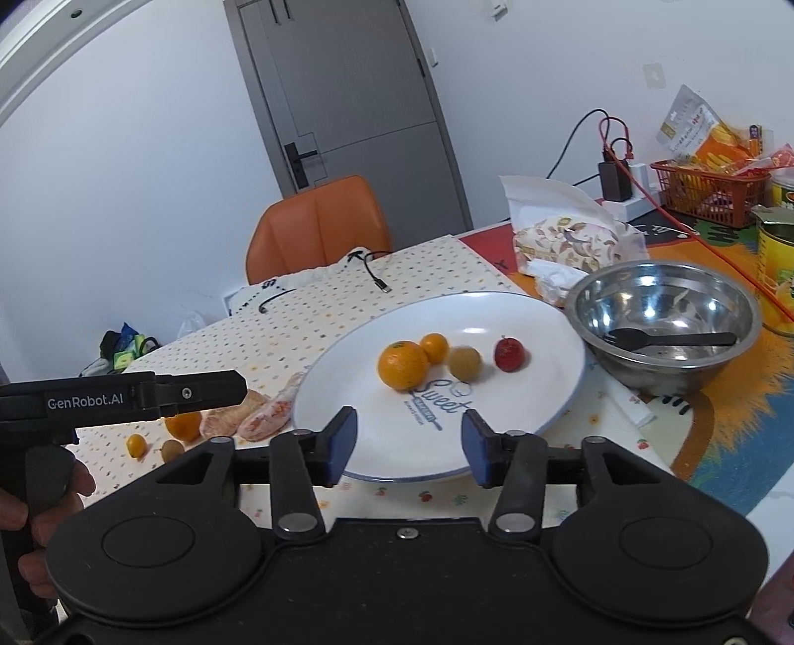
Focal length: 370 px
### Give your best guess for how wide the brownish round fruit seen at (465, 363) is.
Somewhere near 0.028 m.

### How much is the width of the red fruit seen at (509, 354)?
About 0.027 m across.

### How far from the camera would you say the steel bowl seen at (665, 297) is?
It's roughly 0.241 m from the lens.

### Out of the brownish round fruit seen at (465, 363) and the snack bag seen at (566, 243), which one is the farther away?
That would be the snack bag.

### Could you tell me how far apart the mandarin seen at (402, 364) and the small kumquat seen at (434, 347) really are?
Roughly 0.036 m in a straight line.

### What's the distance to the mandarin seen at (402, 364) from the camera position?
That's 0.275 m.

